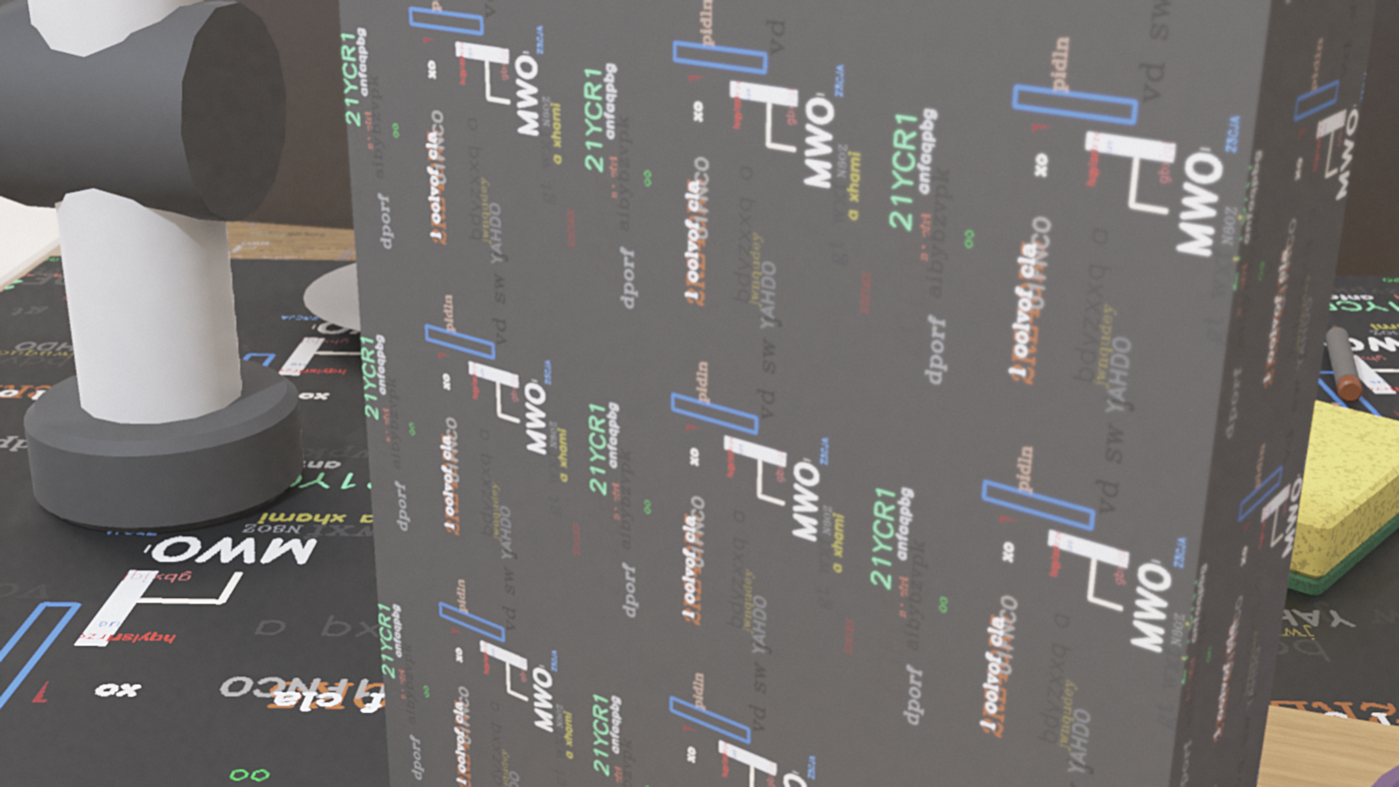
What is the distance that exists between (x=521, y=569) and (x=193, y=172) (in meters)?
0.253

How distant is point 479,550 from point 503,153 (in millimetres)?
90

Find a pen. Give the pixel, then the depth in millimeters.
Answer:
(1343, 365), 734 millimeters

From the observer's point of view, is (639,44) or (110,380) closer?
(639,44)

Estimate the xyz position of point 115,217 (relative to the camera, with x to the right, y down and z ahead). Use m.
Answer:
(-0.197, -0.060, 0.560)

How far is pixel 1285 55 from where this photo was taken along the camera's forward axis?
0.237 meters

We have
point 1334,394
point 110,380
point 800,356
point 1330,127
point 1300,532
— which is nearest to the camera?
point 1330,127

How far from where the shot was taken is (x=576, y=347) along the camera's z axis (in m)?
0.325

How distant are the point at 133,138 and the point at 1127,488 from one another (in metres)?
0.386

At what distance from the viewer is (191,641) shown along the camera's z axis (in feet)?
1.679

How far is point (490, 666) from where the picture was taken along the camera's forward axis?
14.54 inches

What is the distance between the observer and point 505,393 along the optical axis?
341 mm

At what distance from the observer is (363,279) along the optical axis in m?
0.359

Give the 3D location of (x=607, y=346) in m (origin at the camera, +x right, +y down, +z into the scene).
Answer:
(-0.018, -0.009, 0.320)

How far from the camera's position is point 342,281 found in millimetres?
823

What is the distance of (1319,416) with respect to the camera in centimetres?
62.6

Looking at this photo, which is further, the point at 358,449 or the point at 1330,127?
the point at 358,449

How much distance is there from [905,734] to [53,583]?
1.149 feet
